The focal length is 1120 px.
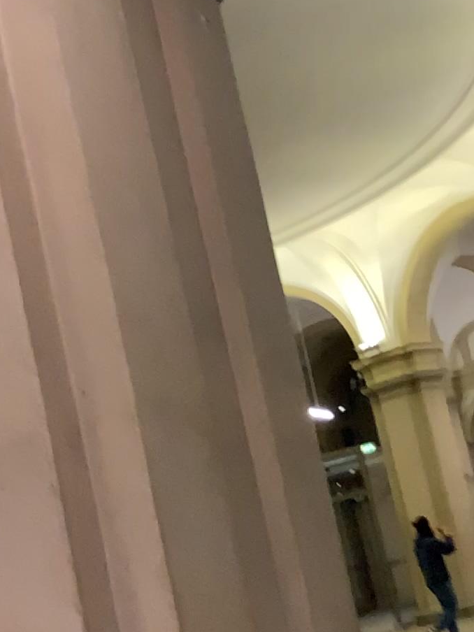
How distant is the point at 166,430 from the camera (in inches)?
129

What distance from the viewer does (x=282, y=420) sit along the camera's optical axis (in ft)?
14.1

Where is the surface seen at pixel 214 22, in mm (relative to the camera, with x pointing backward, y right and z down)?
(-4902, -91, -1247)

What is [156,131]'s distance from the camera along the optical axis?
395cm

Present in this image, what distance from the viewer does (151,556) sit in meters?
3.09

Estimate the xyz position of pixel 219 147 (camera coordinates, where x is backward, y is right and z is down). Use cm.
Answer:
(-451, -7, -66)

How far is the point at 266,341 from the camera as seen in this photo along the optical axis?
4387mm

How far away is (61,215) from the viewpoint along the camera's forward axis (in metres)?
3.34

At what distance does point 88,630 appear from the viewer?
2.99 m

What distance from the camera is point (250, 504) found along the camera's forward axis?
3895 mm

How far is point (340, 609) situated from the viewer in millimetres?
4313
